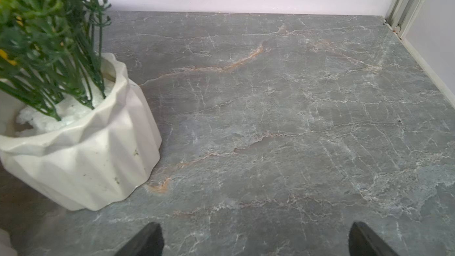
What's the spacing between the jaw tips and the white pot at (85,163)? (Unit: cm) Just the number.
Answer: 11.3
